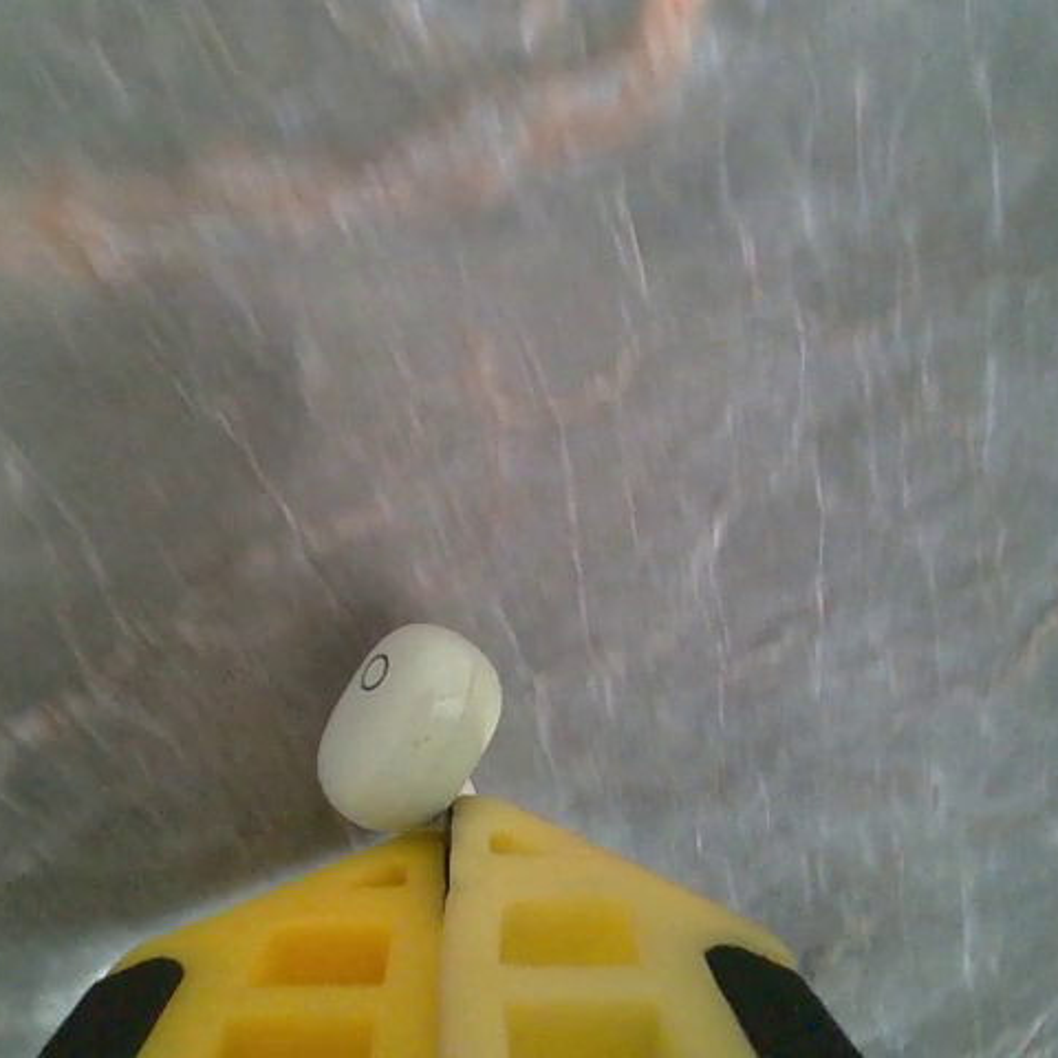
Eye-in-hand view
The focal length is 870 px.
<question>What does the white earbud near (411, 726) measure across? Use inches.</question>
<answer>0.6 in.</answer>
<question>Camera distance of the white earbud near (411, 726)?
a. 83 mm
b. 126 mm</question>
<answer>a.</answer>
